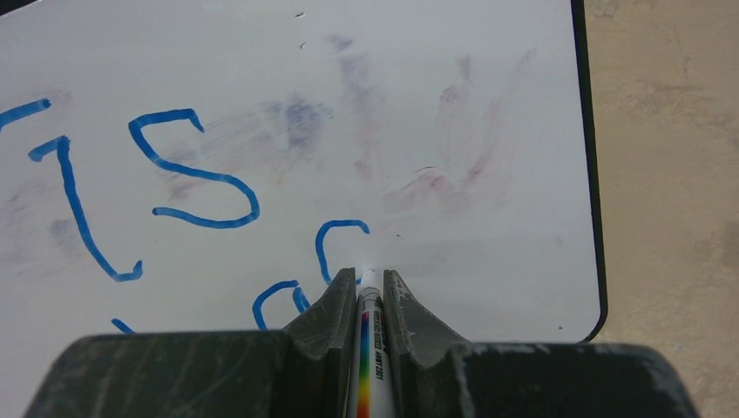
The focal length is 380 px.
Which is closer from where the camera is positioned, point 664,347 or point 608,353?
point 608,353

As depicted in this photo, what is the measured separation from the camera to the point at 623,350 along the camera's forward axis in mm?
35

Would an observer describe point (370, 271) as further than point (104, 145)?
Yes

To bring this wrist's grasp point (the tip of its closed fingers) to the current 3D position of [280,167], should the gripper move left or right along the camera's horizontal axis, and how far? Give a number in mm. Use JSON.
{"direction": "left", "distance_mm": 37}

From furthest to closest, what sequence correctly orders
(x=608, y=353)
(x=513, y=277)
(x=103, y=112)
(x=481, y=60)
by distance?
1. (x=513, y=277)
2. (x=481, y=60)
3. (x=103, y=112)
4. (x=608, y=353)

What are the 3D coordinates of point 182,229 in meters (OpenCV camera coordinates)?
(-0.078, 0.006, 0.152)

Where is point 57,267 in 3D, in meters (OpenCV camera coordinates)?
(-0.124, 0.021, 0.145)

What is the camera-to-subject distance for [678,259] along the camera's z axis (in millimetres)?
284

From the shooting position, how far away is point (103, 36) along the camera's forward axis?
0.388ft

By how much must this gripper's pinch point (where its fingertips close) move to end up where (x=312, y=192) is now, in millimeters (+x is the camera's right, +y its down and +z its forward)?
(-25, -35, 12)

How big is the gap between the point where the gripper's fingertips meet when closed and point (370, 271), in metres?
0.034

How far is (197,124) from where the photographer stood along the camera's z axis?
137mm

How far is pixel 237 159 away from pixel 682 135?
354 mm

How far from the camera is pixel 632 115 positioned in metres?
0.325

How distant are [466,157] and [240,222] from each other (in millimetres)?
102

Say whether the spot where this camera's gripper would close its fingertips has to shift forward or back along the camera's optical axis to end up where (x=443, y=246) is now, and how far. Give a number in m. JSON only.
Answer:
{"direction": "forward", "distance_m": 0.041}

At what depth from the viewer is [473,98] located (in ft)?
0.524

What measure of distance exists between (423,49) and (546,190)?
0.098m

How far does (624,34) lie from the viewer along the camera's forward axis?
352mm

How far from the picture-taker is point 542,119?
17.3cm

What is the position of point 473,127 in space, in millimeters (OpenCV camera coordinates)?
(43, -38, 166)

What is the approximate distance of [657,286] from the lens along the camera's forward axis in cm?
28.0

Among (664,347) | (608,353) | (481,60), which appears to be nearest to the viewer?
(608,353)

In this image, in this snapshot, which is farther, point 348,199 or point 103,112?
point 348,199

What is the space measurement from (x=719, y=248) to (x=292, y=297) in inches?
12.39

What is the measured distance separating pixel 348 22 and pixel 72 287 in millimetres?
149

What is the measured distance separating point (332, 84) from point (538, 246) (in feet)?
0.462
